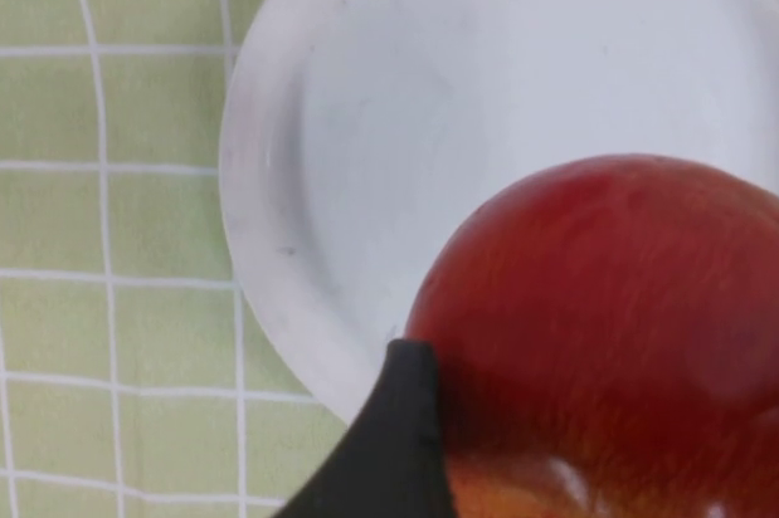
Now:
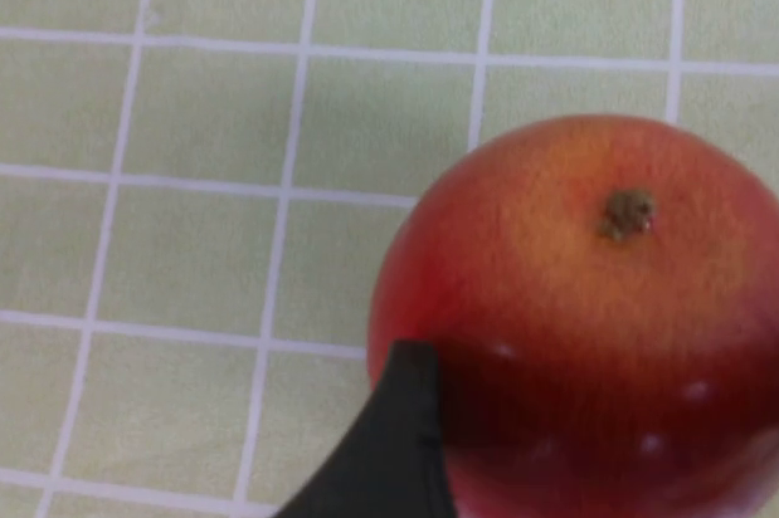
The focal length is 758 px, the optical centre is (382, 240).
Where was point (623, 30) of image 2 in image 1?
out of view
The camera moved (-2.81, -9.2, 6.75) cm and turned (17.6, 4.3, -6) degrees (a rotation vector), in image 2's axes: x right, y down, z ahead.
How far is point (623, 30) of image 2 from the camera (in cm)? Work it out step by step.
Same point in image 1: out of view, so can't triangulate
Depth ≈ 20.6 cm
